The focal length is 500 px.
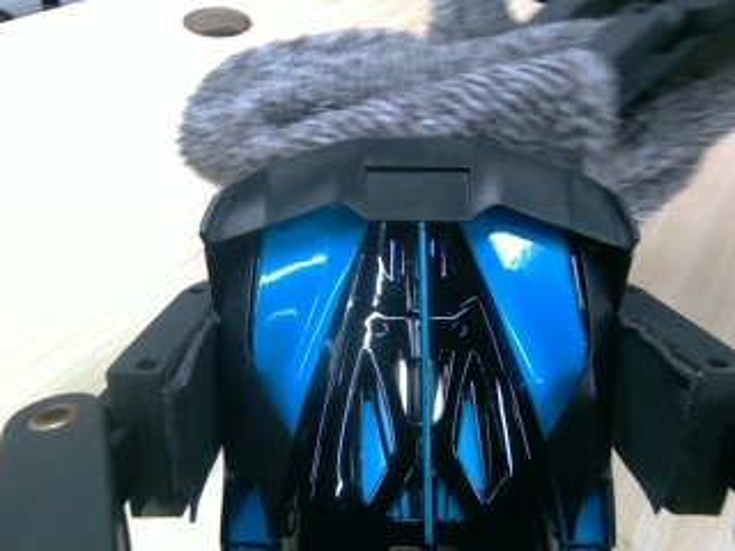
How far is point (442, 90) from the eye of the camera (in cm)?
10.6

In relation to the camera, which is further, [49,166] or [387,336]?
[49,166]

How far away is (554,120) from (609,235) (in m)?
0.040

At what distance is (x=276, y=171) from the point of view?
3.19 inches

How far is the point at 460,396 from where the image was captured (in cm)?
7.6

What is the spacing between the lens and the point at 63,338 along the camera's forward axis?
7.41 inches

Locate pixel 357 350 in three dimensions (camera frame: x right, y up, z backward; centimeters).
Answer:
(-0.2, -1.2, -7.7)

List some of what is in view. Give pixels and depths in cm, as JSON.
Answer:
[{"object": "glossy blue-and-black toy car", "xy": [423, 345], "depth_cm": 7.6}]

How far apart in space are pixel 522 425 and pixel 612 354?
0.018 meters

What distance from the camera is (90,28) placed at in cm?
33.6

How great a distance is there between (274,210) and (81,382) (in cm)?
14.3

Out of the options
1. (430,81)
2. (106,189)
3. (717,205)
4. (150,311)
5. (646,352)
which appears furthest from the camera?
(717,205)

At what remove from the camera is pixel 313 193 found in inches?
3.09

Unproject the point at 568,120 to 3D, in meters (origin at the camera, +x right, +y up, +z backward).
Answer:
(0.042, 0.033, -0.106)

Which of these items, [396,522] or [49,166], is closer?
[396,522]

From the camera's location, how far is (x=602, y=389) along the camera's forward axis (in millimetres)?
78

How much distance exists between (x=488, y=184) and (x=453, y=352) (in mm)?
26

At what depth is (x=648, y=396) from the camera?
0.070 metres
